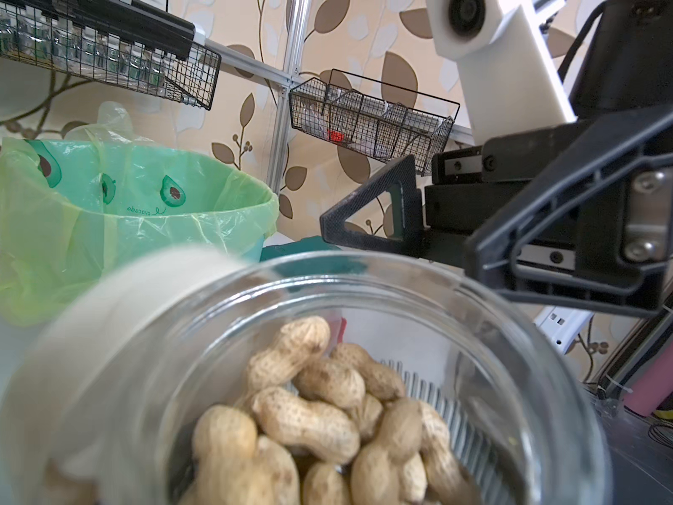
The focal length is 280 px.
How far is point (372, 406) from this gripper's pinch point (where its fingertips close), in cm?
1.0

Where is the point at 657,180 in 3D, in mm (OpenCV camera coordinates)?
(106, -22, 89)

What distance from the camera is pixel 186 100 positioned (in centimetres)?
47.3

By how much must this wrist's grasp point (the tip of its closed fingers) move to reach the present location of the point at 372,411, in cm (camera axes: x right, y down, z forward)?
(0.9, 0.2, 0.2)

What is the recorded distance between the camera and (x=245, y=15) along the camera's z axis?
669 mm

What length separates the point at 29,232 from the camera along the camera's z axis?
0.23 m

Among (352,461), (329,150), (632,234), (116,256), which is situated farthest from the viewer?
(329,150)

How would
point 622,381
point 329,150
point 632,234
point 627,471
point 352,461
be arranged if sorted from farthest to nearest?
point 329,150 → point 622,381 → point 627,471 → point 632,234 → point 352,461

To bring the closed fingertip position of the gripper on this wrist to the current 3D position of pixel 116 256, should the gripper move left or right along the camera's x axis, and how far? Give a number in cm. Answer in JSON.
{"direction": "left", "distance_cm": 17.2}

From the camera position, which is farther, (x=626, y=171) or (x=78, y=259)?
(x=78, y=259)

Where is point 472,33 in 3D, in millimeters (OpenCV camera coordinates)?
(69, -103, 139)

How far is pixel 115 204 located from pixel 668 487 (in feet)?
3.11

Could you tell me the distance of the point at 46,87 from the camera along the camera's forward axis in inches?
17.86

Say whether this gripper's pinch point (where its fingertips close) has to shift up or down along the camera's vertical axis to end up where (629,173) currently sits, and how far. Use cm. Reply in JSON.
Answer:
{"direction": "up", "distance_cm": 7.5}

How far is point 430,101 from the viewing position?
0.68 m

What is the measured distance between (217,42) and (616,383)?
112.6 cm

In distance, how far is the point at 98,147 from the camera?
0.34m

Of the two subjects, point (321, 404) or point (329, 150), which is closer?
point (321, 404)

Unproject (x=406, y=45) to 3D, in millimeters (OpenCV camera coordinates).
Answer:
(173, -472, 678)

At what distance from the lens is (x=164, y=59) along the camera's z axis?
1.397ft

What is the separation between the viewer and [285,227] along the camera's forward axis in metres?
1.00

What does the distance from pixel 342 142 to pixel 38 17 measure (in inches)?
19.55

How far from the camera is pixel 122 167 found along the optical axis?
0.37 metres

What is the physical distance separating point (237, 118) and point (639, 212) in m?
0.83

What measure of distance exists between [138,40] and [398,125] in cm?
47.5

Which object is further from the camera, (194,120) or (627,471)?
(194,120)

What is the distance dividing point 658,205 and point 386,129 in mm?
618
